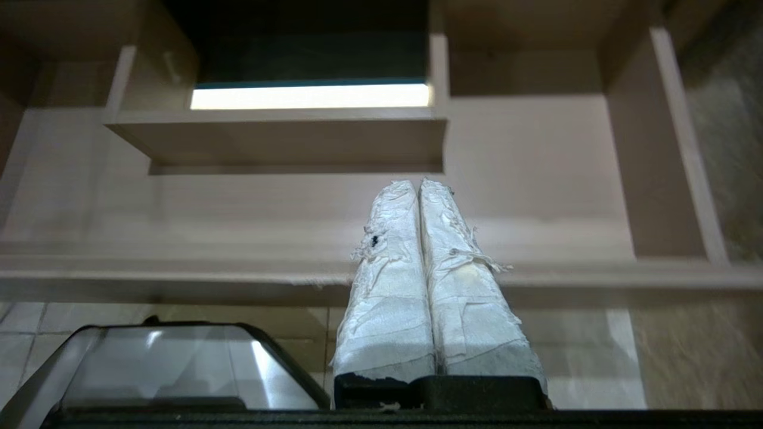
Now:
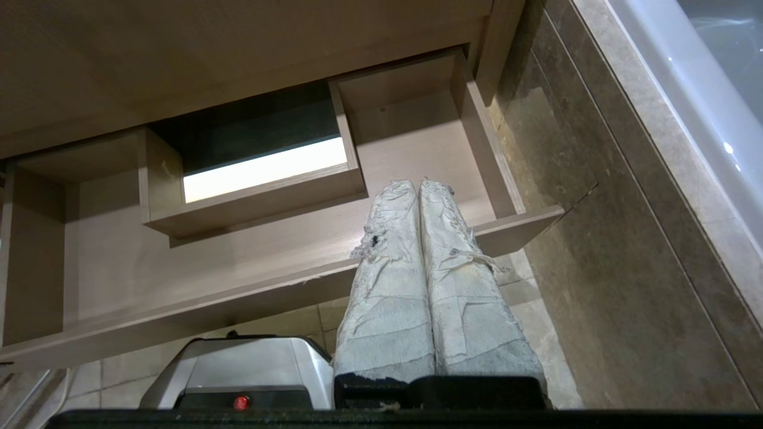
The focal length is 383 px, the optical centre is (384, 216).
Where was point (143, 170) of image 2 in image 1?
[129, 50]
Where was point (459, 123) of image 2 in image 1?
[601, 99]
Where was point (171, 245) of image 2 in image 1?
[151, 172]
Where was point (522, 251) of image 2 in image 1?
[625, 307]
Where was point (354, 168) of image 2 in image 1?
[442, 118]
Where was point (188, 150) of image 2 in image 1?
[217, 55]
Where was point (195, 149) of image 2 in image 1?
[222, 55]
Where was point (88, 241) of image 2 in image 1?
[47, 138]
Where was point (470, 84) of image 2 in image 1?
[655, 31]
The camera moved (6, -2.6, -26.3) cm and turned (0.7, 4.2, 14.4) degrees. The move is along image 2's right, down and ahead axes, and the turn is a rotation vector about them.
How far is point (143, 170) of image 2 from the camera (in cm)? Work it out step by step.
In image 1: (129, 50)
Lens distortion: small
Without the rotation = (129, 50) rotated by (-0.7, -4.2, -14.4) degrees = (52, 122)
Disparity in x = 52 − 143 = -91 px
Pixels from centre = 52 − 384 = -332 px
Depth = (focal length × move right − pixels from centre × move ahead) ÷ disparity = (383 × 6 − (-332) × (-26.3)) ÷ (-91) = (2298 − 8731.6) ÷ (-91) = -6433.6 ÷ (-91) = 70.7 cm
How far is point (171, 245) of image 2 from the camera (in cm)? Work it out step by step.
In image 1: (151, 172)
Lens distortion: small
Without the rotation = (151, 172) rotated by (-0.7, -4.2, -14.4) degrees = (108, 240)
Disparity in x = 108 − 171 = -63 px
Pixels from centre = 108 − 384 = -276 px
Depth = (focal length × move right − pixels from centre × move ahead) ÷ disparity = (383 × 6 − (-276) × (-26.3)) ÷ (-63) = (2298 − 7258.8) ÷ (-63) = -4960.8 ÷ (-63) = 78.7 cm
